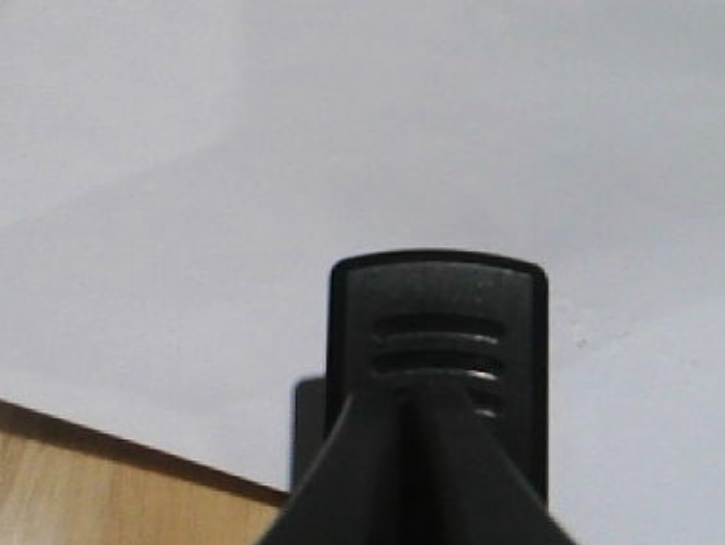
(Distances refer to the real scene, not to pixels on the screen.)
<question>need distance pixel (77, 396) to pixel (0, 23)
Reply in plain English.</question>
<answer>Straight line: 0.108 meters.</answer>
<question>Where along the depth axis is pixel (77, 396), counting from the camera? Reply in plain English.</question>
<answer>0.223 meters from the camera.</answer>
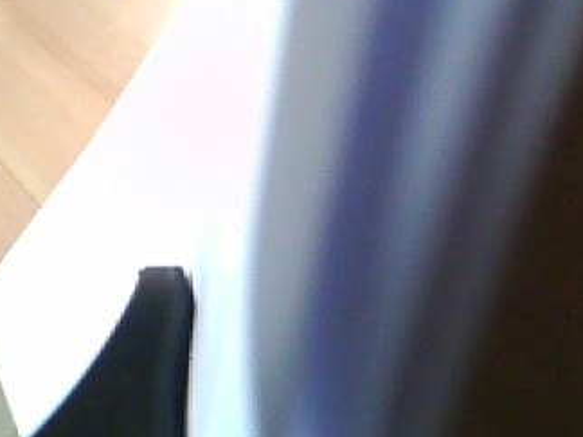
<question>need distance pixel (146, 123) to pixel (387, 285)
Reply in plain English.</question>
<answer>Straight line: 0.146 meters.</answer>
<question>Where along the depth axis is pixel (146, 123), counting from the camera? Reply in plain English.</question>
<answer>0.269 meters from the camera.</answer>
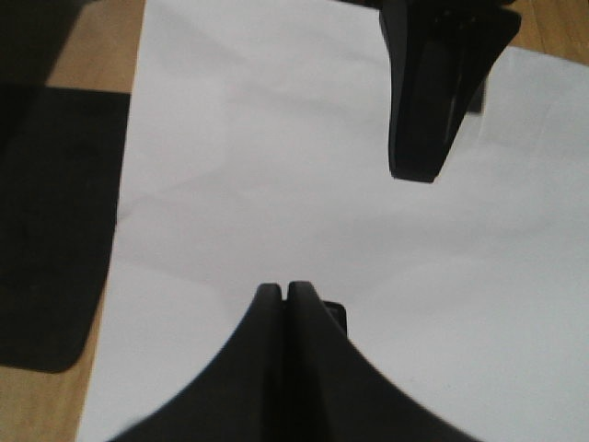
<question>need distance pixel (61, 390) to pixel (227, 232)
Reply in plain English.</question>
<answer>Straight line: 0.117 meters.</answer>
<question>Where along the depth axis is pixel (467, 393), counting from the camera? Reply in plain English.</question>
<answer>0.217 meters from the camera.</answer>
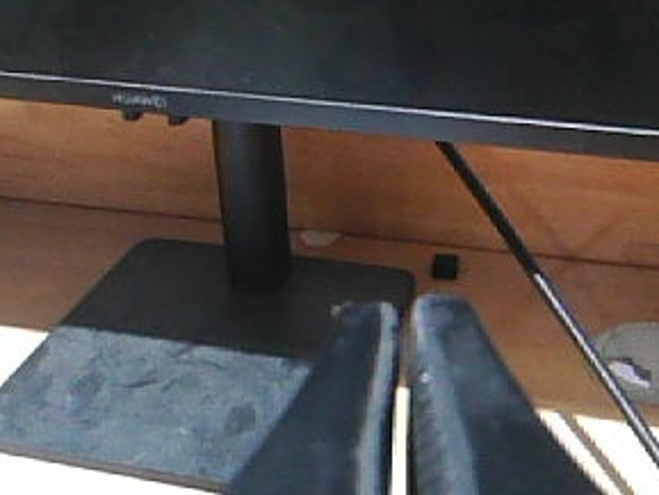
<question>need distance pixel (361, 254) to pixel (623, 140)
Reply in plain English.</question>
<answer>Straight line: 0.273 meters.</answer>
<question>Where along the depth axis is pixel (623, 140), counting from the camera? Reply in plain English.</question>
<answer>0.425 meters from the camera.</answer>
